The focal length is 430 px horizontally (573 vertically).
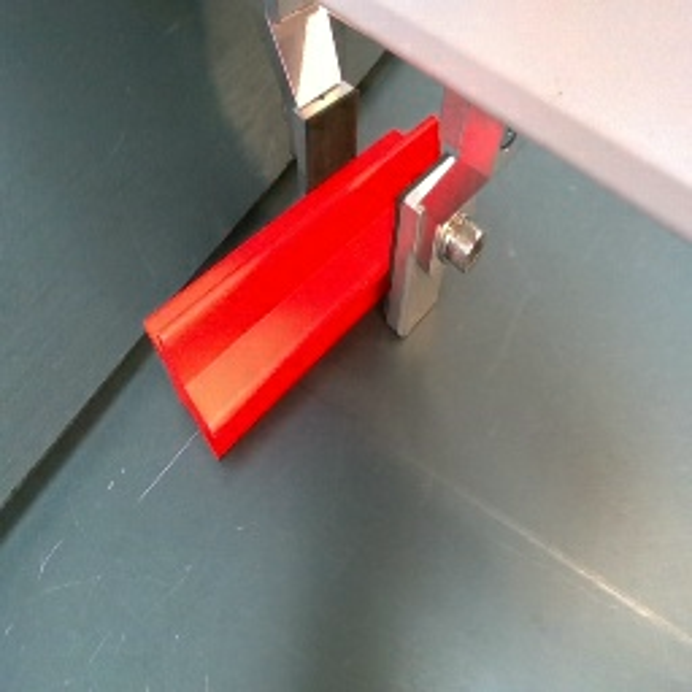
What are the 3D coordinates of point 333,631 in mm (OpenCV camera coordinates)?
(-1, 51, 100)

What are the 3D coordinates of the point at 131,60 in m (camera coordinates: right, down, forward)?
(-0.065, -0.068, 0.131)

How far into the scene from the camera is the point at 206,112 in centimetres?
14.7

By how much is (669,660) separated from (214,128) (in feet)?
0.565

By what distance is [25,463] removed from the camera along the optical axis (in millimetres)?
110

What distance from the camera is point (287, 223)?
12.5 cm

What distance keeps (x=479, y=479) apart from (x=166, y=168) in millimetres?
120

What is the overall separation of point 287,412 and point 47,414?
65 millimetres

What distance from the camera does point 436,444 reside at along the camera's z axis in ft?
0.401

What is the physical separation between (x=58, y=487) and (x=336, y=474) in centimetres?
7.7

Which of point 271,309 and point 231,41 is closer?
point 271,309

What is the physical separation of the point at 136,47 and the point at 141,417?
0.287 ft

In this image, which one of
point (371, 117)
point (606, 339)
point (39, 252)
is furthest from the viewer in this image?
point (371, 117)

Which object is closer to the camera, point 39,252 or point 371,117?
point 39,252

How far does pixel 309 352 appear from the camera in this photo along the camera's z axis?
124mm

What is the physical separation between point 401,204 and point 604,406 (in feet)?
0.255

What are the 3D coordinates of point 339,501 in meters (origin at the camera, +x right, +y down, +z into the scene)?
(0.000, 0.031, 0.115)

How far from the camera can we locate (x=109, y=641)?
3.91 inches

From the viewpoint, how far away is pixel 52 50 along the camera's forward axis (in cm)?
11.8

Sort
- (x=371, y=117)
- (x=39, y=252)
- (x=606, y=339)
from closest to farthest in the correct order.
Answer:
(x=39, y=252) < (x=606, y=339) < (x=371, y=117)

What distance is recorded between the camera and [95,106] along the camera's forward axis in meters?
0.124

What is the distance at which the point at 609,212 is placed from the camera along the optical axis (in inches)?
6.62

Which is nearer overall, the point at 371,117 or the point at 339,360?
the point at 339,360
